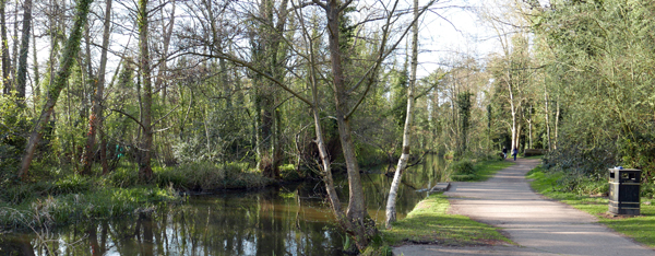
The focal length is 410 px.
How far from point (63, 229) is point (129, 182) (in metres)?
5.34

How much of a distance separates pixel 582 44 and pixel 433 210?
910 cm

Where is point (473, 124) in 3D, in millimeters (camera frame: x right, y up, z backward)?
(16199, 425, -45594)

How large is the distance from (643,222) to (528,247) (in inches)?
130

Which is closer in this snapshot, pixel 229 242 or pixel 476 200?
pixel 229 242

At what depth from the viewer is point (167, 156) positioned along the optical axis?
2186 centimetres

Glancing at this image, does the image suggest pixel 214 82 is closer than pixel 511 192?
Yes

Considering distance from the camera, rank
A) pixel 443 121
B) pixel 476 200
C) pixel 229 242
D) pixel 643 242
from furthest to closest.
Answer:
pixel 443 121 → pixel 476 200 → pixel 229 242 → pixel 643 242

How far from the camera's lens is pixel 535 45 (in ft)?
73.5

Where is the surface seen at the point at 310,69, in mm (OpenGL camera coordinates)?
(-350, 1207, -8477)

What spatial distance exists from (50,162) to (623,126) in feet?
61.9

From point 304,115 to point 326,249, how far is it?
12.0m

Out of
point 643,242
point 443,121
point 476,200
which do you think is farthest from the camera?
point 443,121

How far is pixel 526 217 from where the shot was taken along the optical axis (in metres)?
9.27

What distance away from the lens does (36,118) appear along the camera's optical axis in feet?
45.5

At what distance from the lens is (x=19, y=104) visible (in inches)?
574

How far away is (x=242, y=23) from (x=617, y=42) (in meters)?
10.6

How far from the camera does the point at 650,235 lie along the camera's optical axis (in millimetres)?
7066

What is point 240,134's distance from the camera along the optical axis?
2172cm

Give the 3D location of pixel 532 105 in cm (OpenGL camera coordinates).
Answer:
(1996, 218, -4000)

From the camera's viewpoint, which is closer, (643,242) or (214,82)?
(643,242)

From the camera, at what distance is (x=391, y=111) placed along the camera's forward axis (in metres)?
26.8

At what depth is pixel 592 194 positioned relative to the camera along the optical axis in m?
12.1
